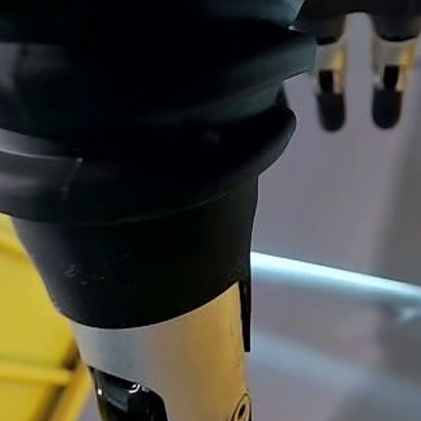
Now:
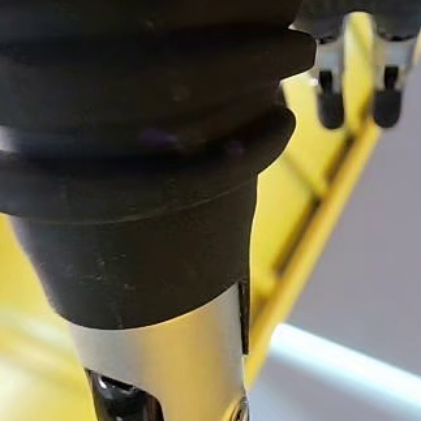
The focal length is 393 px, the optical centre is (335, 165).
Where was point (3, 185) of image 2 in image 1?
on the gripper
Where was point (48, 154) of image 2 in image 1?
on the gripper
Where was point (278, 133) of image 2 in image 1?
on the gripper
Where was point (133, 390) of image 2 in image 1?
on the gripper
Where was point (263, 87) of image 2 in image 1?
on the gripper
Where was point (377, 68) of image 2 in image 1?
on the gripper
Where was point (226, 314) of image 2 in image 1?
on the gripper
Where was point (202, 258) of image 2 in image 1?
on the gripper
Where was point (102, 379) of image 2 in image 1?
on the gripper
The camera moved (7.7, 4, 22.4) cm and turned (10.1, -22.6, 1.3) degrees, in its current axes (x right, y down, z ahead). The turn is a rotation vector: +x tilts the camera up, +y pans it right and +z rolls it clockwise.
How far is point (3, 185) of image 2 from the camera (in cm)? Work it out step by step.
Same point in image 1: it moves with the camera, so can't triangulate
Depth by eye ≈ 5.3 cm
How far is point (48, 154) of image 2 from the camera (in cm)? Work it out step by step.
Same point in image 1: it moves with the camera, so can't triangulate
Depth by eye ≈ 5.4 cm
